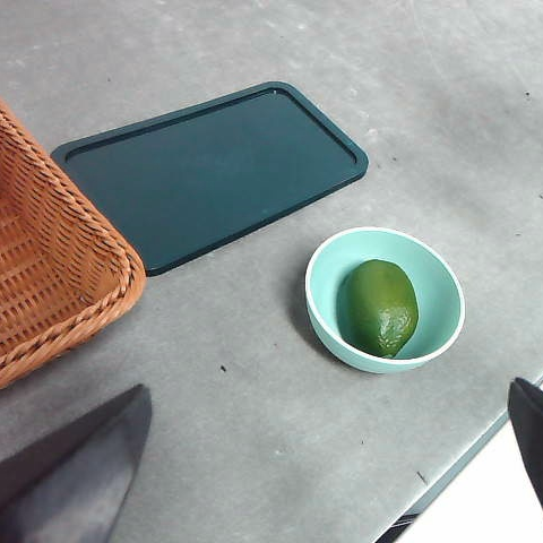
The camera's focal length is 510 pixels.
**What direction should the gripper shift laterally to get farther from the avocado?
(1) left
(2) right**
(1)

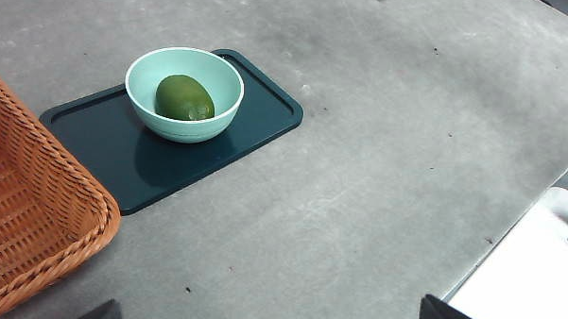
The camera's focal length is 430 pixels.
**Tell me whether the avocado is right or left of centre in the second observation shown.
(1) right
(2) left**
(2)

